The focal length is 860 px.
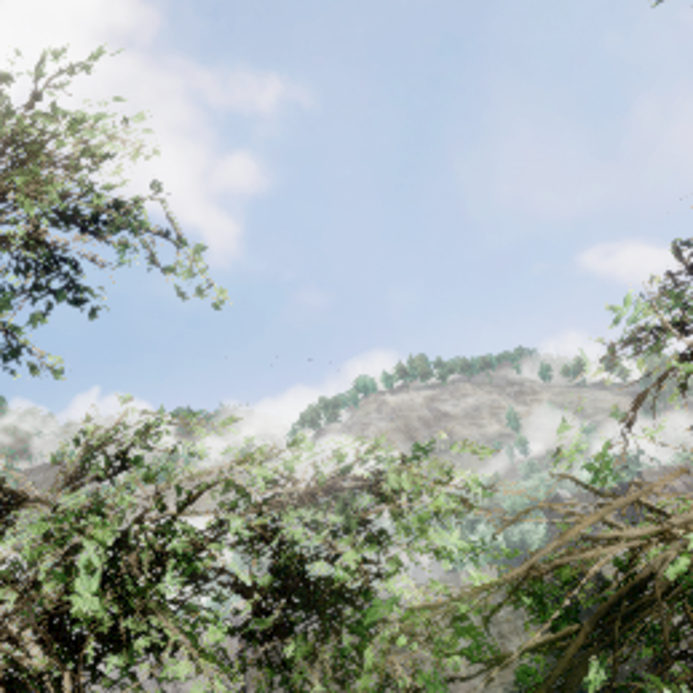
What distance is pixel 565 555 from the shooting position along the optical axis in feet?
6.42

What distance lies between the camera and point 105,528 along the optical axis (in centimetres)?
378

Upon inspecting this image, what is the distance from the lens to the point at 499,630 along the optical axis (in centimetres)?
2686

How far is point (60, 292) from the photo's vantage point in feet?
20.1

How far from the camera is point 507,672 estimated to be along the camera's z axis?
26468 millimetres
